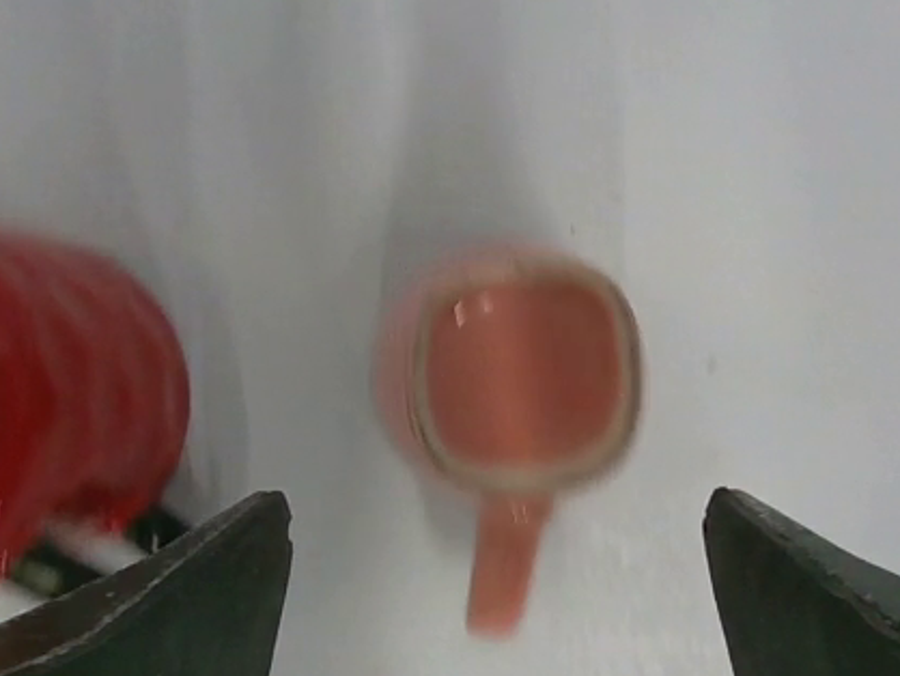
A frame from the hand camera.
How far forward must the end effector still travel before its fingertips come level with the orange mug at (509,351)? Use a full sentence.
The approach-axis offset between the TCP and the orange mug at (509,351) is 2.7 centimeters.
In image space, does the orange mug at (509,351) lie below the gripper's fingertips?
No.
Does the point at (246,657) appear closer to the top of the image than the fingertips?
No.
